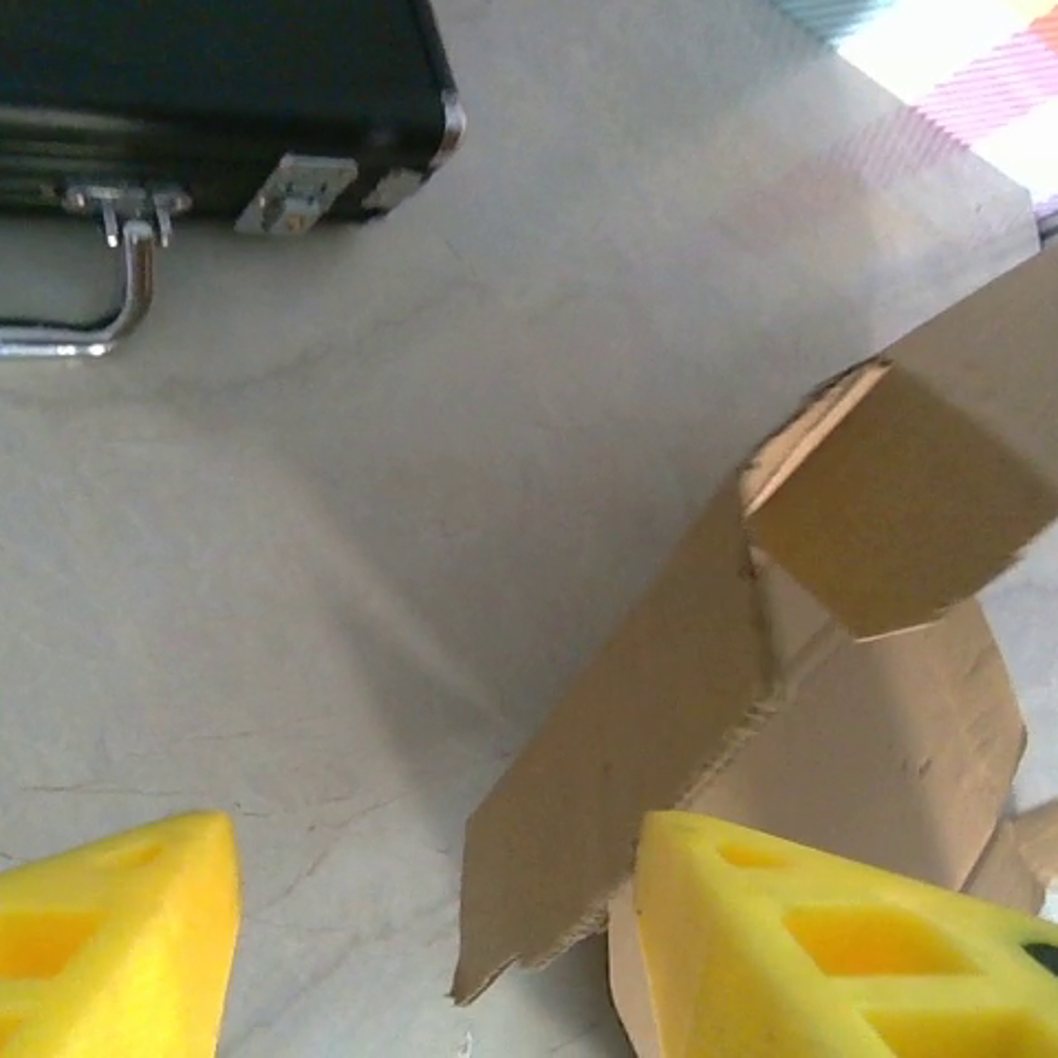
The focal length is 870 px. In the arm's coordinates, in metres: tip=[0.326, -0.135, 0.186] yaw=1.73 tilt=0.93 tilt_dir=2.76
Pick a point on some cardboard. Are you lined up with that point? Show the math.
Cardboard: at (869, 497)
Spot straight below the gripper: (70, 828)
Offset right in the image ≈ 0.121 m
Offset up in the image ≈ 0.068 m
Image right, in the arm's axes = (cos(yaw), sin(yaw)) = (cos(1.73), sin(1.73)) = (-0.159, 0.987)
Image up, in the arm's axes = (-sin(yaw), cos(yaw)) = (-0.987, -0.159)
Move = offset right × image right + offset up × image up = 0.121 × (-0.159, 0.987) + 0.068 × (-0.987, -0.159) = (-0.086, 0.109) m
Target = tip + move = (0.326, -0.135) + (-0.086, 0.109) = (0.240, -0.026) m
Distance to move = √((-0.086)² + 0.109²) = 0.139 m
Lined up (within 0.02 m)? 0.139 ≥ 0.02, so no
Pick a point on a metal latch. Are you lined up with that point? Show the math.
Metal latch: at (305, 186)
Spot straight below the gripper: (70, 828)
Offset right in the image ≈ 0.035 m
Offset up in the image ≈ 0.182 m
Image right, in the arm's axes = (cos(yaw), sin(yaw)) = (cos(1.73), sin(1.73)) = (-0.159, 0.987)
Image up, in the arm's axes = (-sin(yaw), cos(yaw)) = (-0.987, -0.159)
Move = offset right × image right + offset up × image up = 0.035 × (-0.159, 0.987) + 0.182 × (-0.987, -0.159) = (-0.185, 0.006) m
Target = tip + move = (0.326, -0.135) + (-0.185, 0.006) = (0.141, -0.129) m
Distance to move = √((-0.185)² + 0.006²) = 0.185 m
Lined up (within 0.02 m)? 0.185 ≥ 0.02, so no
